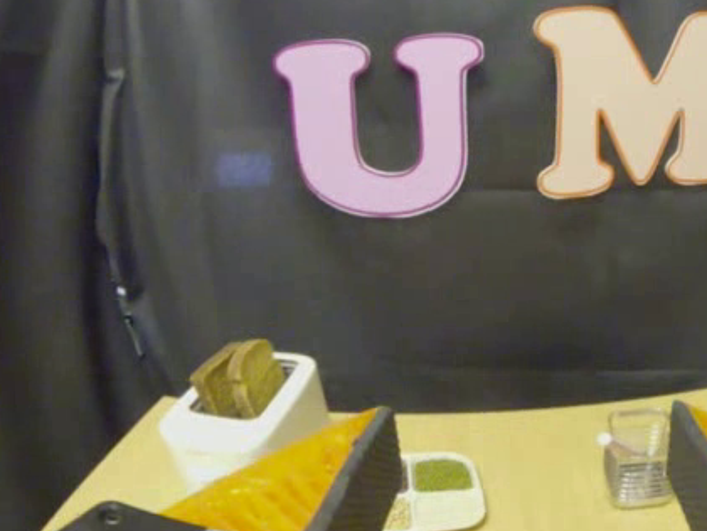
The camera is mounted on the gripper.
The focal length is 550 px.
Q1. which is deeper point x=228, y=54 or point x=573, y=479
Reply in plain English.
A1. Of point x=228, y=54 and point x=573, y=479, the one with the larger depth is point x=228, y=54.

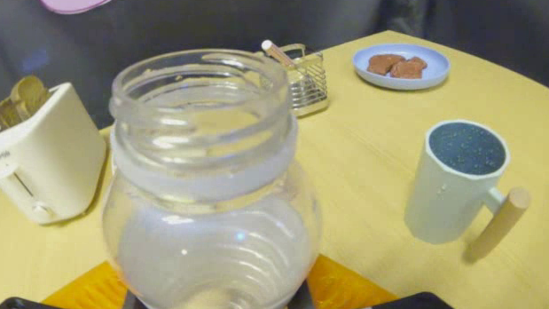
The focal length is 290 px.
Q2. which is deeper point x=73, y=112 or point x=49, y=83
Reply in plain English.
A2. Of point x=73, y=112 and point x=49, y=83, the one with the larger depth is point x=49, y=83.

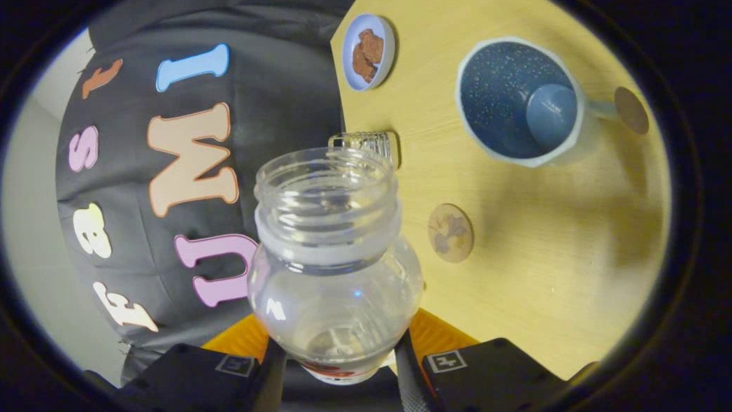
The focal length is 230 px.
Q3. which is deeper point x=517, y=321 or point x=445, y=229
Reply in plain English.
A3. Of point x=517, y=321 and point x=445, y=229, the one with the larger depth is point x=445, y=229.

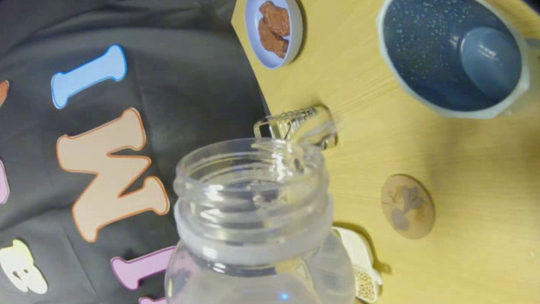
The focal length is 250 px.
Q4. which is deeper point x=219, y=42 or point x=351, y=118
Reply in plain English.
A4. Of point x=219, y=42 and point x=351, y=118, the one with the larger depth is point x=219, y=42.

